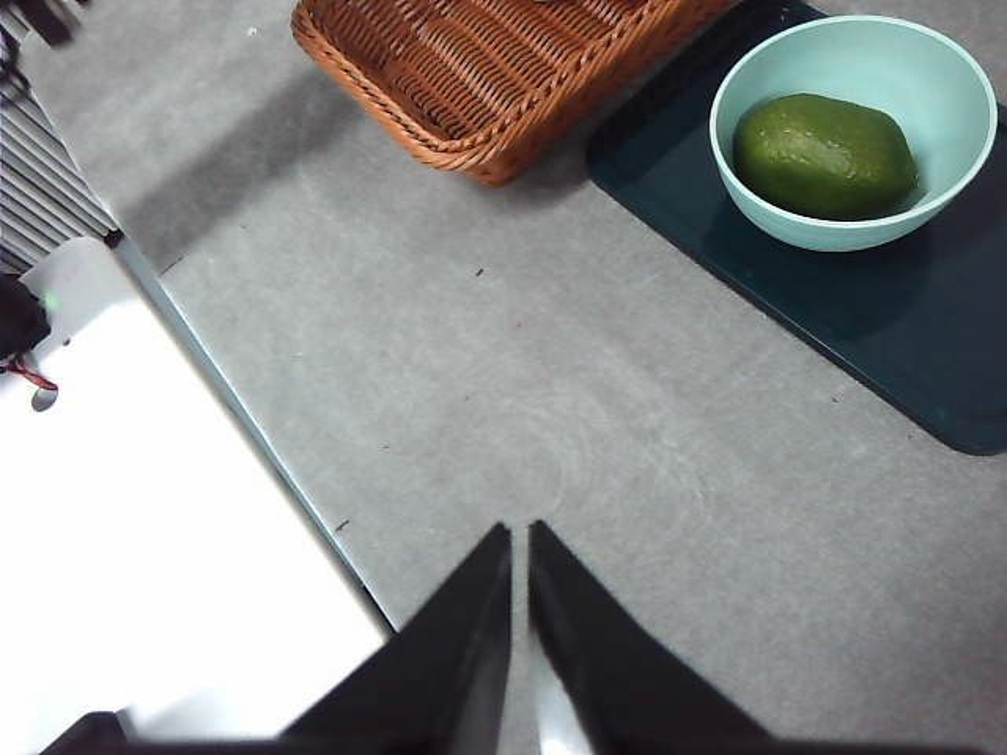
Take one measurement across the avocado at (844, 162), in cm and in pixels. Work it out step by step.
Physical size ≈ 8.5 cm
Edge pixels: (733, 138), (917, 179)
Size in the image = √((917 - 733)² + (179 - 138)²) = 189 px
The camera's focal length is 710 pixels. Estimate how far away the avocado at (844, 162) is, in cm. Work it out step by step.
Distance = focal length × physical size / size in the image = 710 × 8.5 / 189 = 31.9 cm
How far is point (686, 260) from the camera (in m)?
0.378
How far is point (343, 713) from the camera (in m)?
0.070
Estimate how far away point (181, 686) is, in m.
0.349
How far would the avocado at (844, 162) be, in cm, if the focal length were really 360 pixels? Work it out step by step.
Distance = focal length × physical size / size in the image = 360 × 8.5 / 189 = 16.2 cm
